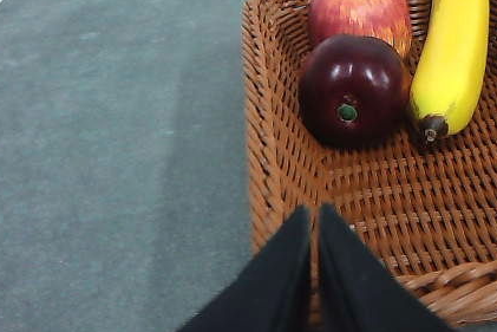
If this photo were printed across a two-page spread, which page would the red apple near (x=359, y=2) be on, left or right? Right.
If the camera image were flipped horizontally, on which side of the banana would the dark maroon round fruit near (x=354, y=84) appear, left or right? Right.
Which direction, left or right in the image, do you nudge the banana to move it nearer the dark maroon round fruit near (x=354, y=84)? Left.
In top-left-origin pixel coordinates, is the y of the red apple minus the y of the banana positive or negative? Negative.
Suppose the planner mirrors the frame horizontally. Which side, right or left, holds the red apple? Left.
